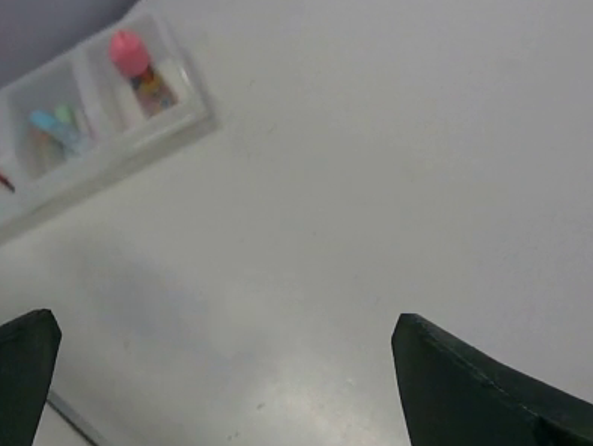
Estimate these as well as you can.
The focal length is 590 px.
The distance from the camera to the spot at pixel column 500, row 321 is 51.0 centimeters.
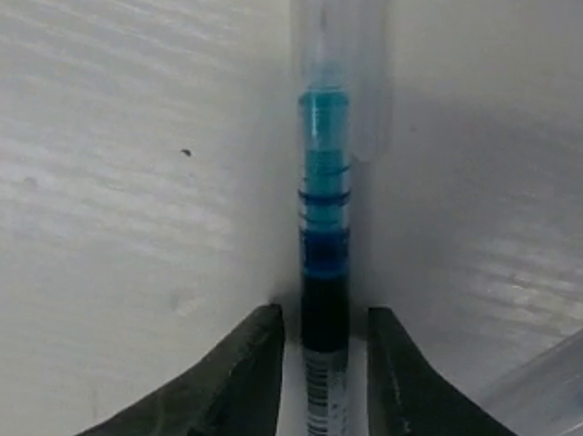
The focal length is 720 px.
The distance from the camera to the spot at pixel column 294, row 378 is 15.4 centimeters.
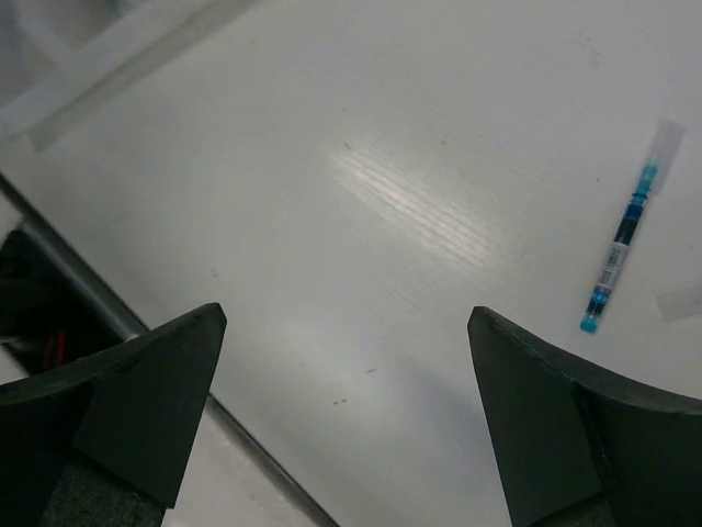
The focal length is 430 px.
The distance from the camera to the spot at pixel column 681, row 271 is 26.2 centimeters.
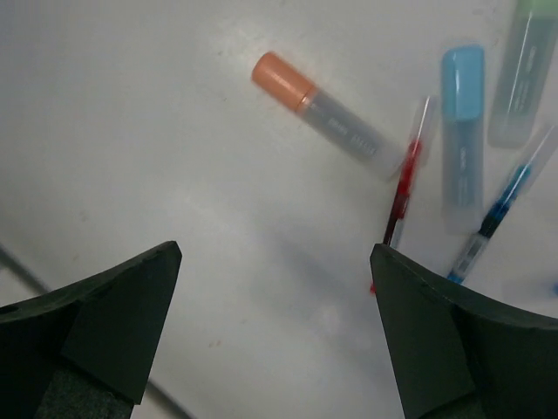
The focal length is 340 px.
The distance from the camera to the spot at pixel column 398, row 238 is 24.4 centimeters.
